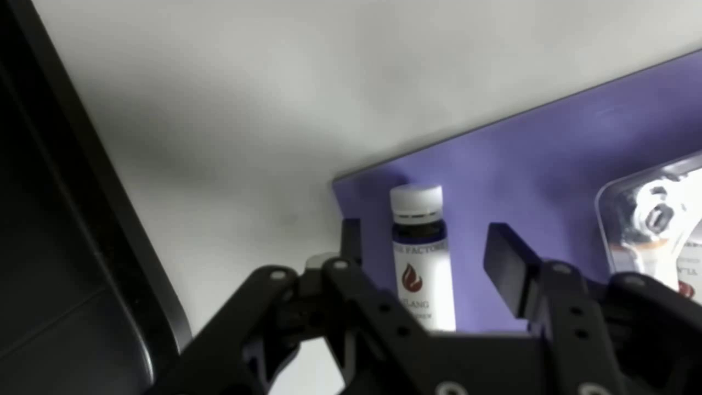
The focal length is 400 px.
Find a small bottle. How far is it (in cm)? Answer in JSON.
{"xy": [424, 282], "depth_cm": 15.9}
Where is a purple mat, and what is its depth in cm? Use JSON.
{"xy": [527, 176], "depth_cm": 17.8}
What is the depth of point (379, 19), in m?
0.167
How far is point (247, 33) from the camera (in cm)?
16.7
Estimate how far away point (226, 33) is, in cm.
16.6
